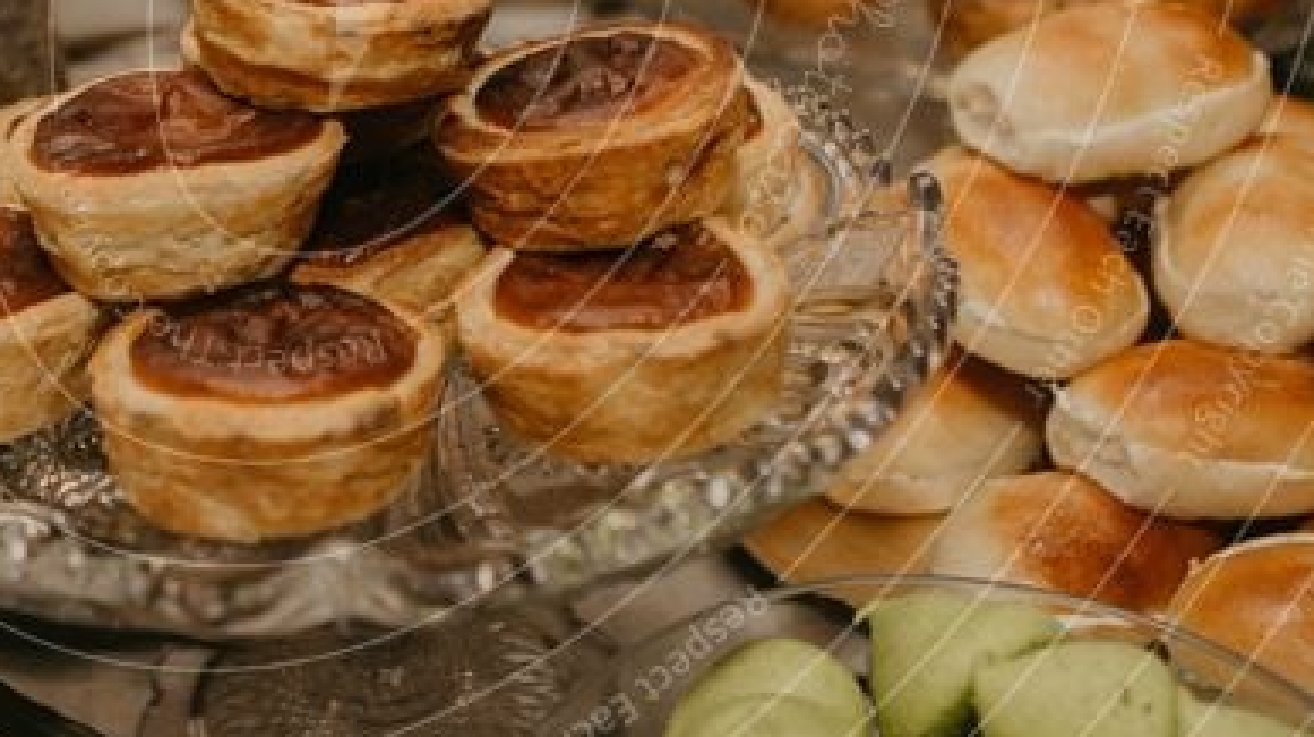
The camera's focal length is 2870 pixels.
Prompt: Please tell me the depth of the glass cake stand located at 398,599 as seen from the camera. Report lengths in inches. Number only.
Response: 23.1

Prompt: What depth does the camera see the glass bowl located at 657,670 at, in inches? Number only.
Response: 24.9

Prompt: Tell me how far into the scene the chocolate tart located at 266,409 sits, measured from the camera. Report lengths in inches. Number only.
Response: 23.2

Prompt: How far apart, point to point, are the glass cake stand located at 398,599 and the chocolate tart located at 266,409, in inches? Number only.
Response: 1.9

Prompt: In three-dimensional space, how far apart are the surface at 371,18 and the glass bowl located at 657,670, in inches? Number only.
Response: 6.2

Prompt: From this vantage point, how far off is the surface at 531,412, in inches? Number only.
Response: 24.2

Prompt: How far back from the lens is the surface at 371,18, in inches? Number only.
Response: 24.1

